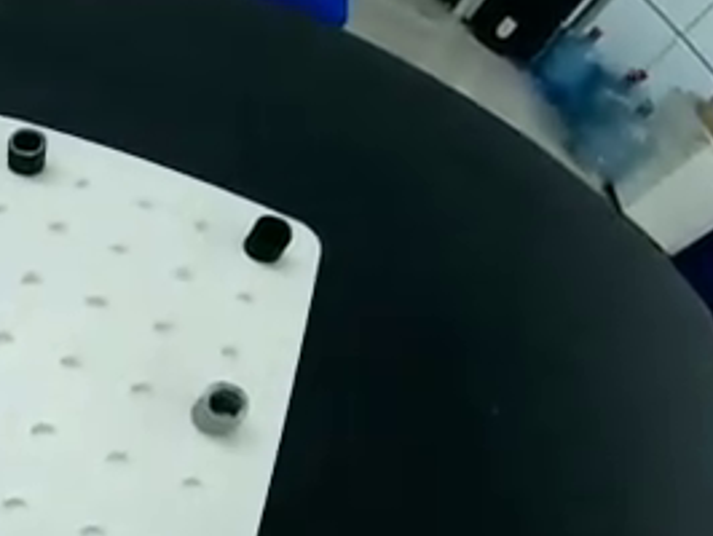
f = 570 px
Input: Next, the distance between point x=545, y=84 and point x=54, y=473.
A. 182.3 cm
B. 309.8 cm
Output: B. 309.8 cm
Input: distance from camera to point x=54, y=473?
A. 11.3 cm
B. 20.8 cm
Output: A. 11.3 cm
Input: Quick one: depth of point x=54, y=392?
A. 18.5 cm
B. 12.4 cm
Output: B. 12.4 cm
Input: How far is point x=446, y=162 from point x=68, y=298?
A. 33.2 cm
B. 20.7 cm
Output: B. 20.7 cm
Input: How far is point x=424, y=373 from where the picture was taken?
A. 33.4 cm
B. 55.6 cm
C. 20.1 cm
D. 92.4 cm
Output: C. 20.1 cm
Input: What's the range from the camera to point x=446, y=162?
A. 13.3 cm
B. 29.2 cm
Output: B. 29.2 cm
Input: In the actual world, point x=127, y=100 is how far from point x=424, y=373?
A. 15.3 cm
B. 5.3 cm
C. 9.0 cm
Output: A. 15.3 cm
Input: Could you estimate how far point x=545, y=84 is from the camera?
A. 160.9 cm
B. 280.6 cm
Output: B. 280.6 cm
